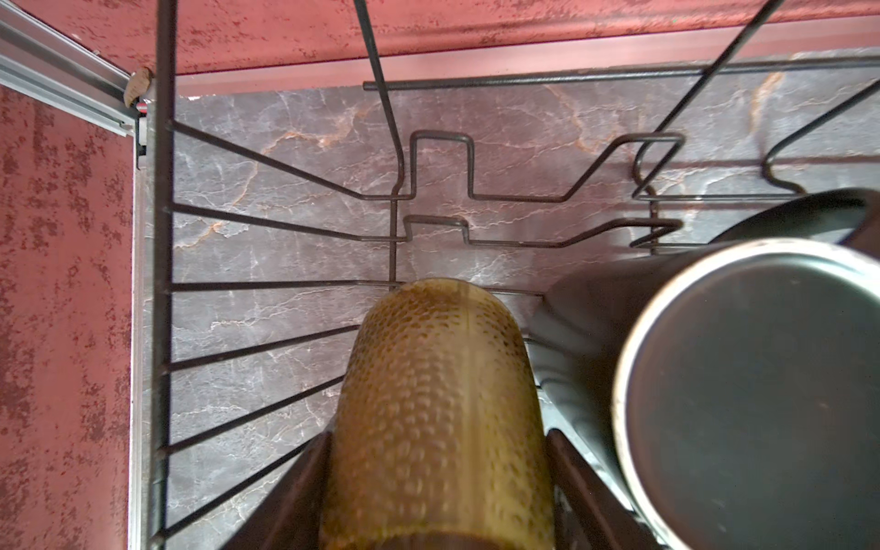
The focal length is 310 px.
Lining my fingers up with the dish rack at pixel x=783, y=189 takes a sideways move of 21.0 cm right.
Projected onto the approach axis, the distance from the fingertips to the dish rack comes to 12.4 cm.
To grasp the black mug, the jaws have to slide right.
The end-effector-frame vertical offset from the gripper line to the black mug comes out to 3.7 cm up.
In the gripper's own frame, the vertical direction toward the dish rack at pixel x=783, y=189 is up.
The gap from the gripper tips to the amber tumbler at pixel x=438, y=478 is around 3.4 cm.
